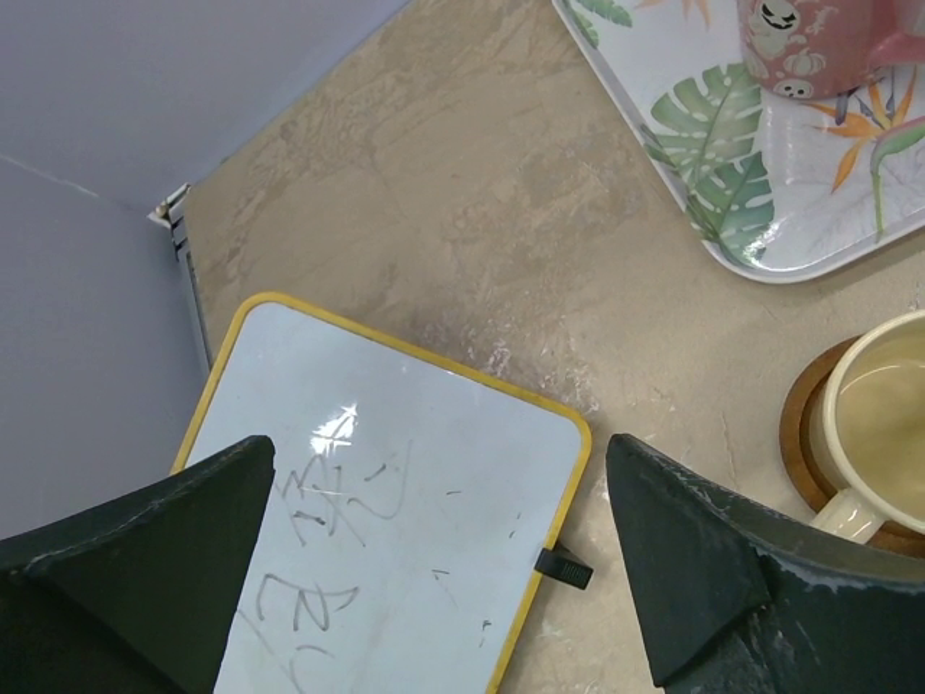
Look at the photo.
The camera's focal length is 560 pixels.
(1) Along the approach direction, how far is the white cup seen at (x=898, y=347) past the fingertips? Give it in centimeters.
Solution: Around 7.2 centimeters.
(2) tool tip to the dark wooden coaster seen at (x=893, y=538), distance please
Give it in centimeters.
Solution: Around 24.1 centimeters.
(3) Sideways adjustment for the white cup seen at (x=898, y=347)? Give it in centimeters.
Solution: Right: 18.5 centimeters.
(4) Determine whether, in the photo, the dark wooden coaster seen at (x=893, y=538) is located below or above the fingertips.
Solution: Below.
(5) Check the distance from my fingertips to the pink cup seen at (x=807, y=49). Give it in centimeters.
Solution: Around 28.0 centimeters.
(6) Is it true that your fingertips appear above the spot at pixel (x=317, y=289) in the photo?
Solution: No.
